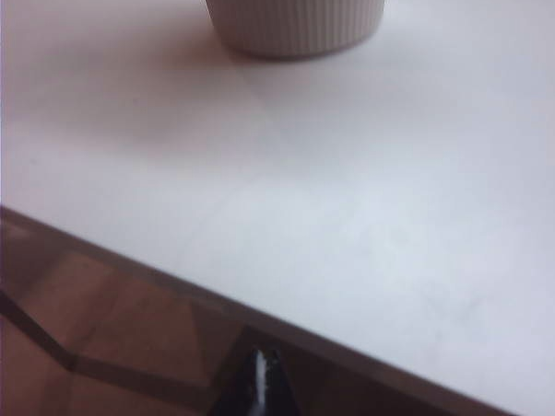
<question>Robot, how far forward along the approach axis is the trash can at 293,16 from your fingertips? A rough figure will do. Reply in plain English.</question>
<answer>The trash can at 293,16 lies ahead of the gripper tips, along the gripper axis, by 353 mm.</answer>
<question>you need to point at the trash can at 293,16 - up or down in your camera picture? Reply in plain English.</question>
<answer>In the wrist camera image, pointing straight at the trash can at 293,16 requires the gripper to move up.</answer>
